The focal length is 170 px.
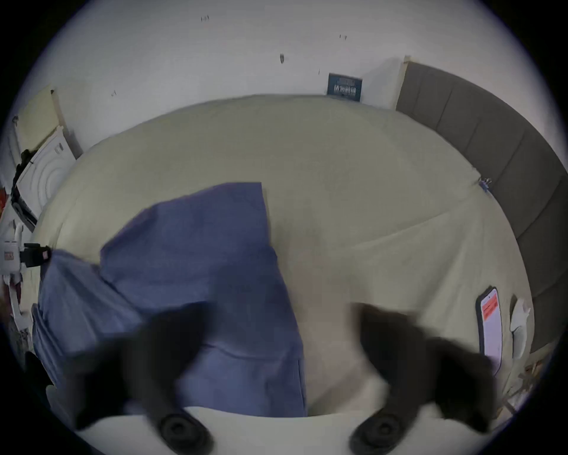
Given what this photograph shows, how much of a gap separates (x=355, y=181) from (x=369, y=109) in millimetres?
352

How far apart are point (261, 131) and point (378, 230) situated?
0.251 meters

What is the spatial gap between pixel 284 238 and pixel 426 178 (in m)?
0.242

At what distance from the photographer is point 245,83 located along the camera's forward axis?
22.52 inches

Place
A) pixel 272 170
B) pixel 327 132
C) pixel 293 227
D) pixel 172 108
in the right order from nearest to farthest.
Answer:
pixel 293 227
pixel 272 170
pixel 327 132
pixel 172 108

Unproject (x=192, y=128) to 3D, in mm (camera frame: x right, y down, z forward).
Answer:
(-214, -232, 313)

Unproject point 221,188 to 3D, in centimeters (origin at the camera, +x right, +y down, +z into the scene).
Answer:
(-7.6, -4.7, 19.0)

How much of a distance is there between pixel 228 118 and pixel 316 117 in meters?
0.200

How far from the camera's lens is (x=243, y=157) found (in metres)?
0.225

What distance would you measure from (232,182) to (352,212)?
0.145 meters

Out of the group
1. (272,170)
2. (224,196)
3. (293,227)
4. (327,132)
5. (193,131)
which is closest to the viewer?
(293,227)

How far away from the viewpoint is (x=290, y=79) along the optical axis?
571 millimetres

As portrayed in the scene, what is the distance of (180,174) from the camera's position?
0.215 metres

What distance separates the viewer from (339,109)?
34.3 cm

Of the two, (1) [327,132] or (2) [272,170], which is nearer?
(2) [272,170]

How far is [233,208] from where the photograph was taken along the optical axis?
17.5 centimetres

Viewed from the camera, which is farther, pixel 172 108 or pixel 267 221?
pixel 172 108

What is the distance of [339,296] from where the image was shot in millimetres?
125

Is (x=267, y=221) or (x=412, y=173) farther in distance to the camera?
(x=412, y=173)

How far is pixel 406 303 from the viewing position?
11.5 cm

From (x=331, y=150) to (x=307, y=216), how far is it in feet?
0.429

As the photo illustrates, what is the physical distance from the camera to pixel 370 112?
0.342 m

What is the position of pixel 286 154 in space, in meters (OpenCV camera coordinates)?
(0.003, -0.104, 0.225)
